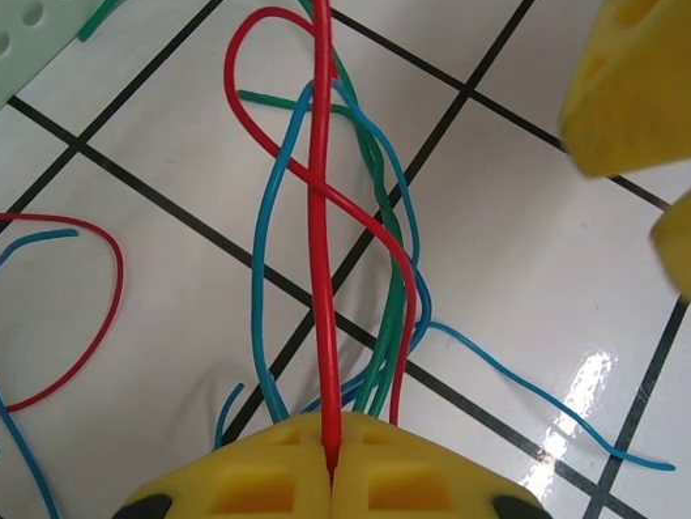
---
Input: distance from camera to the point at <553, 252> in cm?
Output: Roughly 17.7 cm.
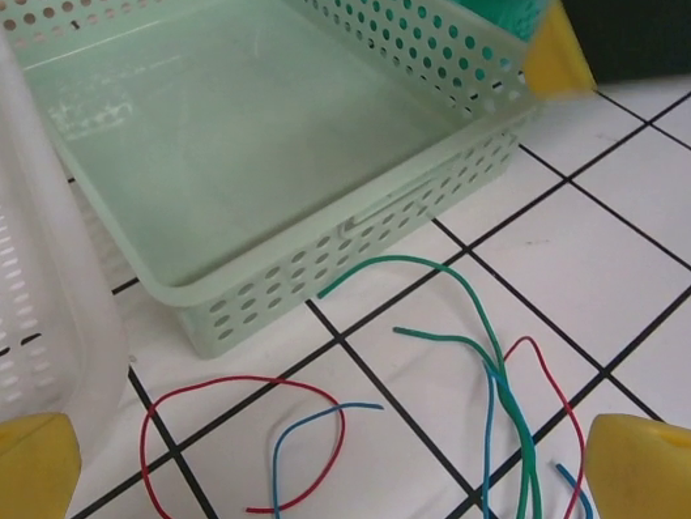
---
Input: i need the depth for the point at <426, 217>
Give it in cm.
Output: The depth is 32.0 cm.
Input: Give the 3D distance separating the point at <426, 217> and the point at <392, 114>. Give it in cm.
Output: They're about 10.6 cm apart.
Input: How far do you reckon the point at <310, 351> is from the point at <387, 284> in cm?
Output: About 6.1 cm.
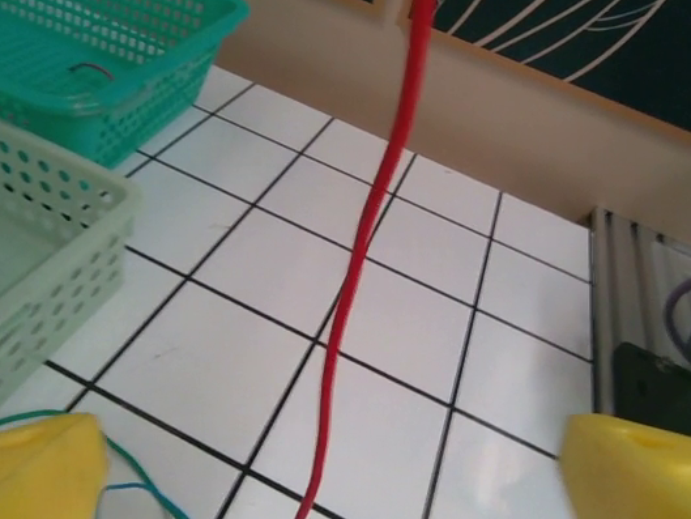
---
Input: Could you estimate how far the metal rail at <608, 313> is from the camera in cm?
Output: Around 46.0 cm.
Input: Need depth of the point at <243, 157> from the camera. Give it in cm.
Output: Around 47.5 cm.
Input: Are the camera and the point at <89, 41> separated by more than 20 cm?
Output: Yes
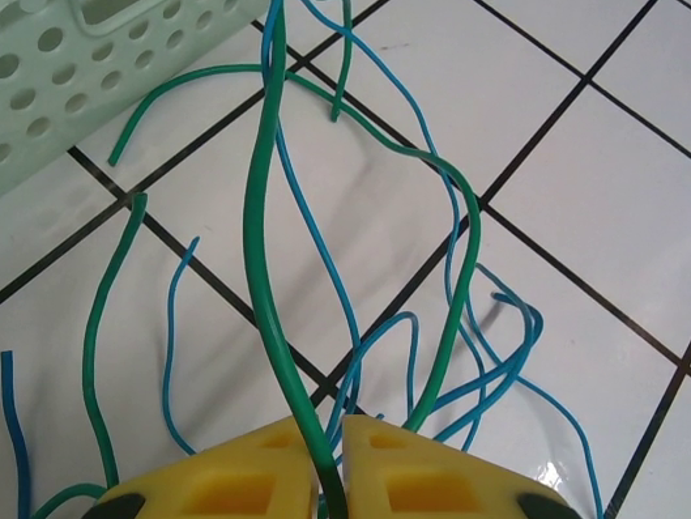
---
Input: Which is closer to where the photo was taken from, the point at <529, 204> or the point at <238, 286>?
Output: It's the point at <238, 286>.
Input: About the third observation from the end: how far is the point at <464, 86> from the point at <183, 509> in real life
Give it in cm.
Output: It's about 30.3 cm.
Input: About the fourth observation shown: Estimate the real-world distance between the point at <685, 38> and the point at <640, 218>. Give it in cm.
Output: Roughly 12.8 cm.
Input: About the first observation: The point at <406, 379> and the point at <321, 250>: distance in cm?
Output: roughly 9.2 cm
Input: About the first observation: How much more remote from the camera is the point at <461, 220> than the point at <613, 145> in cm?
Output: Something like 8.6 cm.
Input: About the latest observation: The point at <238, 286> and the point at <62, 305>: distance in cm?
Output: It comes to 5.9 cm.
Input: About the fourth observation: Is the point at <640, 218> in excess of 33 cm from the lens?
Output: No
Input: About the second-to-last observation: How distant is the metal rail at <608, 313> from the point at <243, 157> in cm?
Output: Just about 35.4 cm.
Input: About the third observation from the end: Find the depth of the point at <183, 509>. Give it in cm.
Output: Roughly 22.9 cm from the viewpoint.
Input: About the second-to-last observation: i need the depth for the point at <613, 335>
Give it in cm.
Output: 44.1 cm from the camera.
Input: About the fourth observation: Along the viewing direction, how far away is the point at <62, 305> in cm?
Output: That's 16.9 cm.
